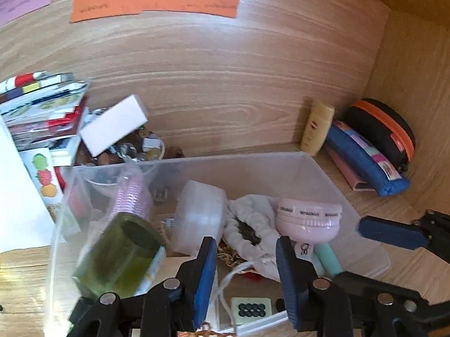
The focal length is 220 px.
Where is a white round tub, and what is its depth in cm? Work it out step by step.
Location: (199, 213)
Edge pixels: (174, 214), (224, 225)
Size in pixels = sqrt((224 - 174)**2 + (225 - 214)**2) = 51 px
Actual size ~ 4.0 cm
Distance from the camera = focal length * actual size / size in pixels = 220 * 4.0 / 51 = 17.3 cm
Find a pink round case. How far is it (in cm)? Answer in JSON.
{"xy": [308, 219], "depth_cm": 17.3}
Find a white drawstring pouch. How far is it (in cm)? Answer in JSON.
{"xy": [248, 221], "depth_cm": 18.7}
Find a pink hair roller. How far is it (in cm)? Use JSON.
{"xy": [132, 195], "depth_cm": 15.1}
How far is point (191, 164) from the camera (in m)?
0.203
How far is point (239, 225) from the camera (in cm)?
18.9
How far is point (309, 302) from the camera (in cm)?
7.3
